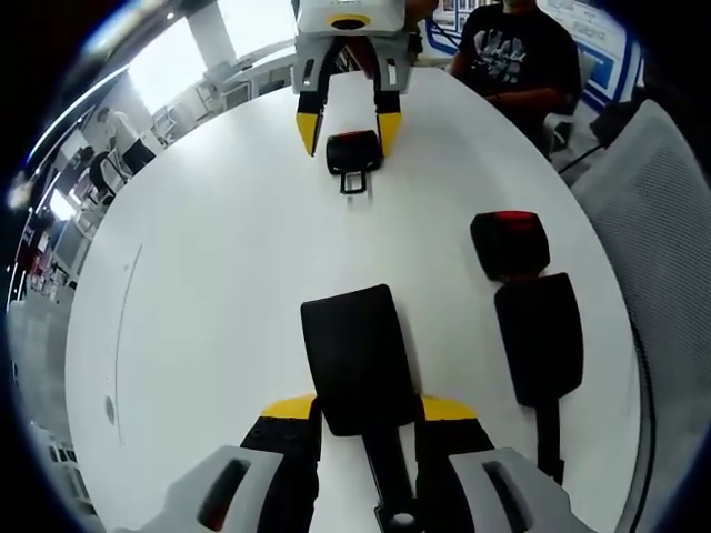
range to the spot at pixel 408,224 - 17.4 cm
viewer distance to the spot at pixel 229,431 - 12.4 cm
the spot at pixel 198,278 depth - 18.1 cm
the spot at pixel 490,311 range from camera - 13.9 cm
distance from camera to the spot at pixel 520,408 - 11.0 cm
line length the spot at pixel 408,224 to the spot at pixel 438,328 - 8.1 cm
